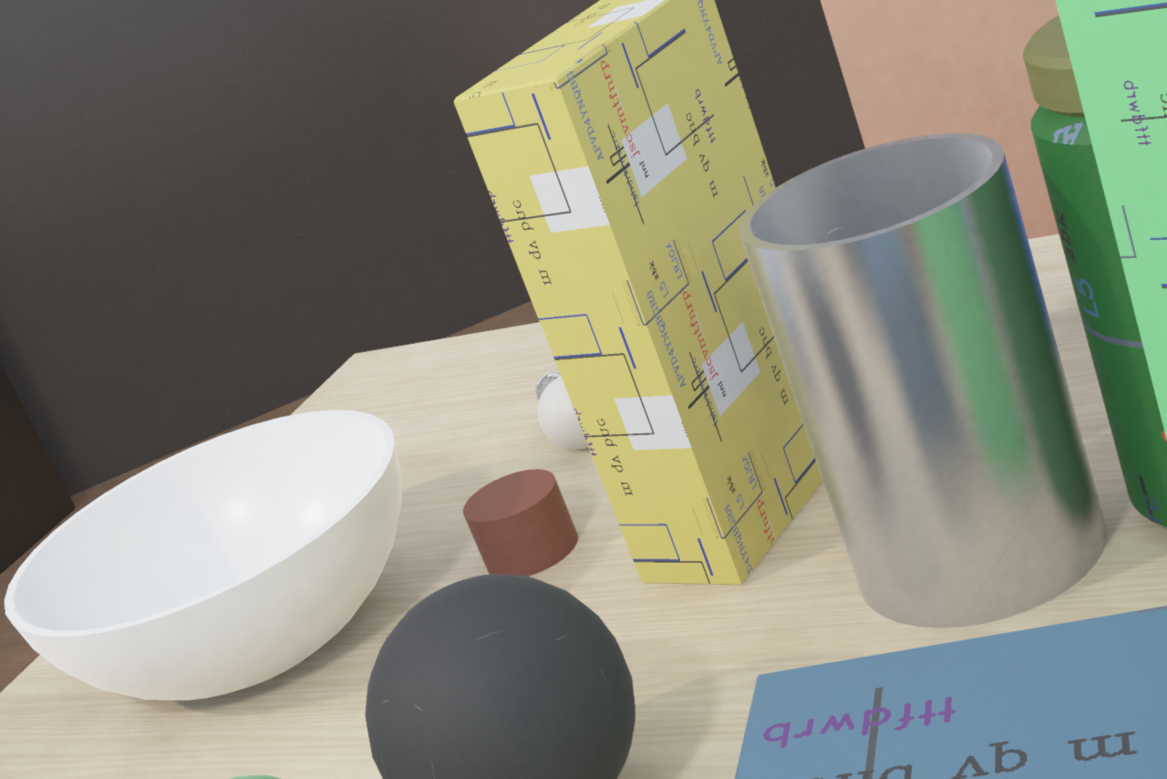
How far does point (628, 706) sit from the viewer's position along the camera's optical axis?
433 mm

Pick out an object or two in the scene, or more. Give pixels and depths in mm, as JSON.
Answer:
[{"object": "mug", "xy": [928, 379], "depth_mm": 438}, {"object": "bowl", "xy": [210, 546], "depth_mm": 644}]

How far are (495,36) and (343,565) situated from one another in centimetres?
321.3

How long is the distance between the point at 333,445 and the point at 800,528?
7.09 inches

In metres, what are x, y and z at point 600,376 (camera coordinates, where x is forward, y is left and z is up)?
(0.513, -0.005, 0.004)

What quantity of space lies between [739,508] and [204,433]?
336.0 centimetres

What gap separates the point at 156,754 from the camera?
1.830 ft

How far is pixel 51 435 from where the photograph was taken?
3.705 metres

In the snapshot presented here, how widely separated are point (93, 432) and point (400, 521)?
3.215m

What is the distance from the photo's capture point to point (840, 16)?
1932 mm

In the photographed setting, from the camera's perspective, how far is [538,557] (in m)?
0.577

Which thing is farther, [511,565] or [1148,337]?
[511,565]

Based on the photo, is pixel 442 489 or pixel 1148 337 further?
pixel 442 489

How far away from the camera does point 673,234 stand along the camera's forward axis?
50.7 cm

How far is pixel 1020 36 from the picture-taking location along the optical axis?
1.866m

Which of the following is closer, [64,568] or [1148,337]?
[1148,337]

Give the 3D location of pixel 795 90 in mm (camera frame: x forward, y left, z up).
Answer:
(3844, -455, 640)

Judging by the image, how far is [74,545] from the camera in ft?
2.040
